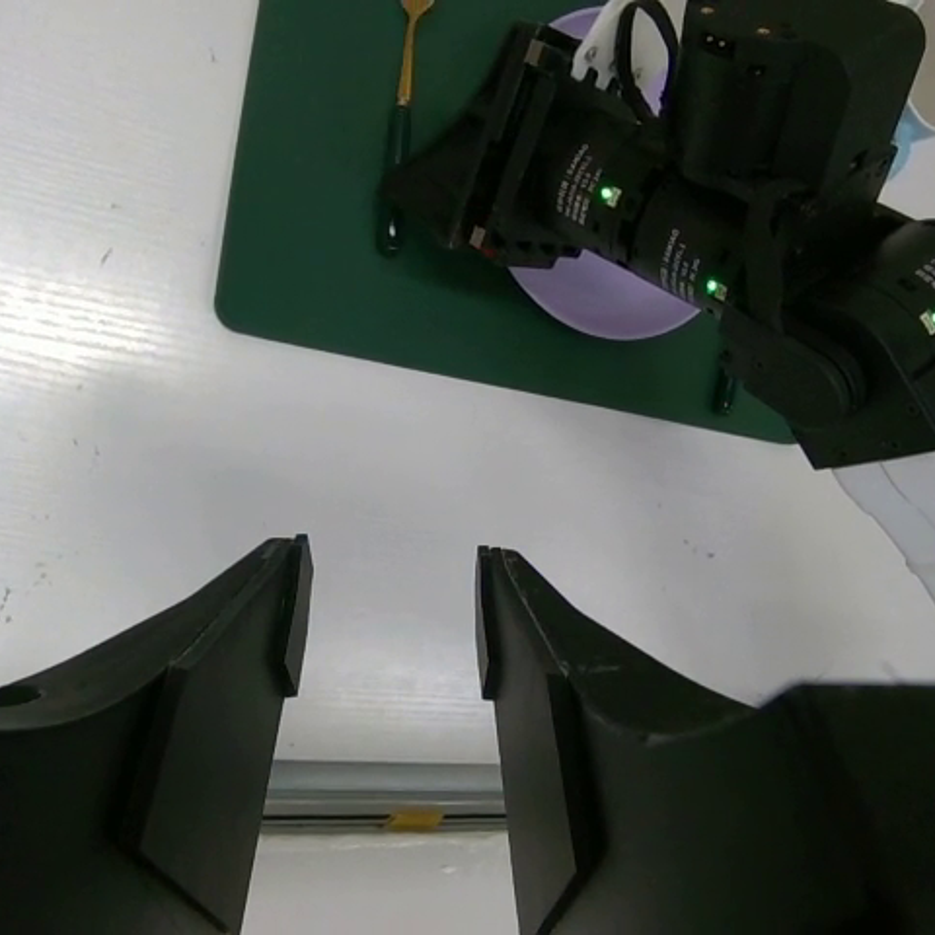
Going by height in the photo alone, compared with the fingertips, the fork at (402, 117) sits higher.
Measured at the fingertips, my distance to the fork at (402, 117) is 365 millimeters.
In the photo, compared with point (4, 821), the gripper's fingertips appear higher.
